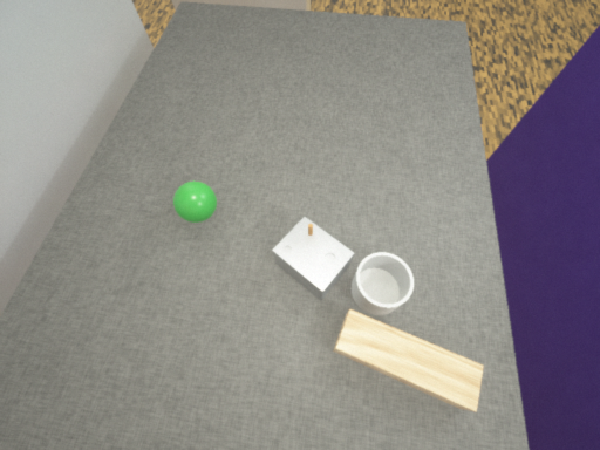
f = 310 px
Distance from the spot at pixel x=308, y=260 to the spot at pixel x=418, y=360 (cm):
16 cm
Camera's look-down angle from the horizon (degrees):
63°
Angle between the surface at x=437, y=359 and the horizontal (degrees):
0°
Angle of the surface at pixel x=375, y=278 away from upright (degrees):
90°
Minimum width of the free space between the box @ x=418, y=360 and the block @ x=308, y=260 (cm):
3 cm
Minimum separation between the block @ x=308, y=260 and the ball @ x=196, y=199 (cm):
11 cm
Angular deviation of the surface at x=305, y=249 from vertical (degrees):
90°
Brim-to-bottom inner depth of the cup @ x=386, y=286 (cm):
5 cm
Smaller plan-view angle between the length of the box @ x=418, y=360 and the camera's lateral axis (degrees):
23°
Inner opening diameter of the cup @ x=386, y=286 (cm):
6 cm
